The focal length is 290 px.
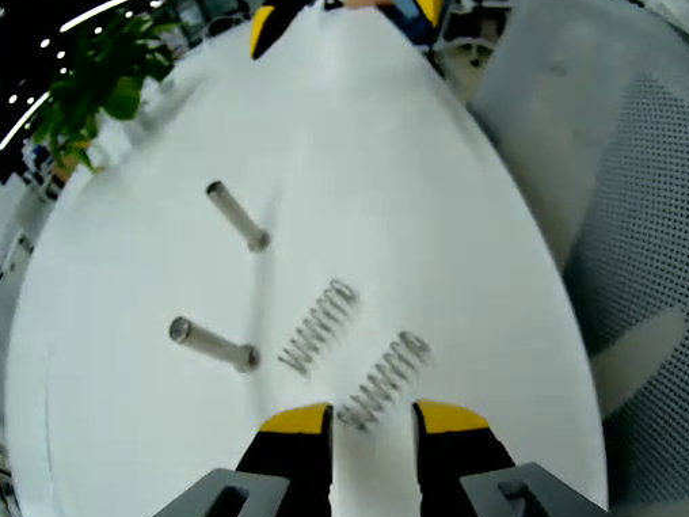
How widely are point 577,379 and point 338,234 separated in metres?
0.162

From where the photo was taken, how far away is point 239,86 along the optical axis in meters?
0.398

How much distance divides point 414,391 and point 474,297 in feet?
0.186

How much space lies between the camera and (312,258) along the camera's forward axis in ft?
0.577

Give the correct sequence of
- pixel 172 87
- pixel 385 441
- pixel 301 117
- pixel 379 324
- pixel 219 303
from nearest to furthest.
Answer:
pixel 385 441
pixel 379 324
pixel 219 303
pixel 301 117
pixel 172 87

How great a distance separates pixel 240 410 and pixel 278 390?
0.091 ft

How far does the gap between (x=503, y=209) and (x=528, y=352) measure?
89 mm

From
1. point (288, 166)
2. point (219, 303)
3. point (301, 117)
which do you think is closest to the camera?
point (219, 303)

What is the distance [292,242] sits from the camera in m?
0.187

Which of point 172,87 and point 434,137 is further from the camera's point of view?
point 172,87

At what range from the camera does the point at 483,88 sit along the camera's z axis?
20.6cm

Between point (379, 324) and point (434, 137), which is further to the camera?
point (434, 137)

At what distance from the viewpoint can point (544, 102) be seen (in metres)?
0.153

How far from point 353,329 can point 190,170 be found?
0.266 metres

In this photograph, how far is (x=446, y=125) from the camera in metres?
0.211

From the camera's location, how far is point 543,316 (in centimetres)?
12.1

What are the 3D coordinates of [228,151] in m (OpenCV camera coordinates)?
(-0.126, -0.115, 0.278)

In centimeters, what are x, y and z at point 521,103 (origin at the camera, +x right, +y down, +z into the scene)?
(13.7, -12.5, 17.3)

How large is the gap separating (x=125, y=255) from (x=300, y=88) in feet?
0.927

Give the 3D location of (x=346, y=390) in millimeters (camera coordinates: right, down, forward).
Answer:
(0, 64, 131)

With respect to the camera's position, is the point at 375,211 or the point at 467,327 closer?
the point at 467,327

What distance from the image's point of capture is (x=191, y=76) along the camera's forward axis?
2.002ft

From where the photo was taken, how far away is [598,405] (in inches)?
3.46
